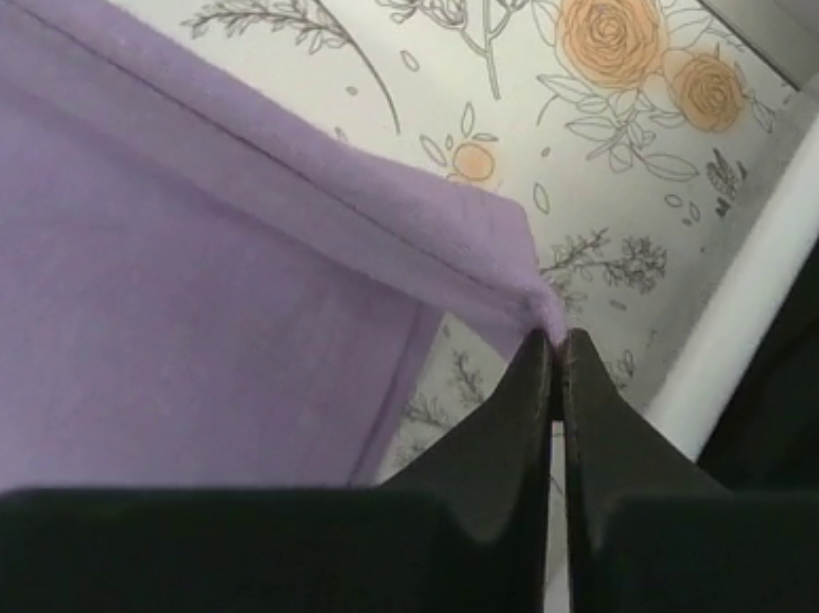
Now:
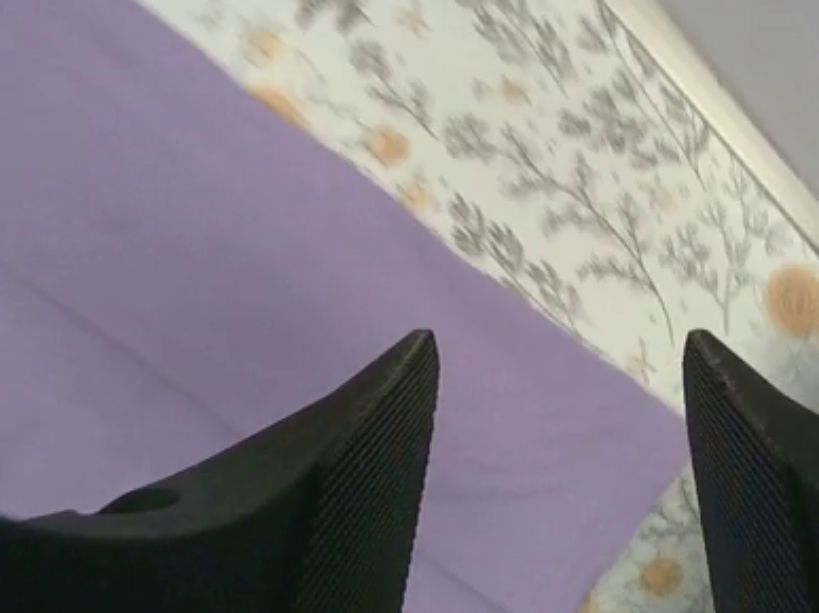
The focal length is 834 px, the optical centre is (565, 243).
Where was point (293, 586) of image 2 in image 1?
on the gripper
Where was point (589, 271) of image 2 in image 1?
[210, 19]
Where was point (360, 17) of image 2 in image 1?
out of view
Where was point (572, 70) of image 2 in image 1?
out of view
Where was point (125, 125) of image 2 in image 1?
out of view
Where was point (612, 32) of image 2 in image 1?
out of view
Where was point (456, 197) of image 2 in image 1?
out of view
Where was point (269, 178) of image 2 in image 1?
out of view
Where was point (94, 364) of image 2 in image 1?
out of view
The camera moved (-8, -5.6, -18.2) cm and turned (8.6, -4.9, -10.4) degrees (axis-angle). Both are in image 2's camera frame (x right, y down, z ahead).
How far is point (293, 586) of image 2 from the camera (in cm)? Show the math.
Same point in image 1: it moves with the camera, so can't triangulate
Depth ≈ 7.2 cm
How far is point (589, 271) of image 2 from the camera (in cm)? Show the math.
Same point in image 1: (210, 19)
Lens distortion: small
With the camera's turn undone = (210, 19) rotated by (-8.6, 4.9, 10.4) degrees = (333, 103)
Disparity in x = 333 - 589 = -256 px
Pixels from centre = 333 - 565 = -232 px
Depth = (focal length × move right - pixels from centre × move ahead) / disparity = (834 × (-8) - (-232) × (-18.2)) / (-256) = (-6672 - 4222.4) / (-256) = -10894.4 / (-256) = 42.6 cm
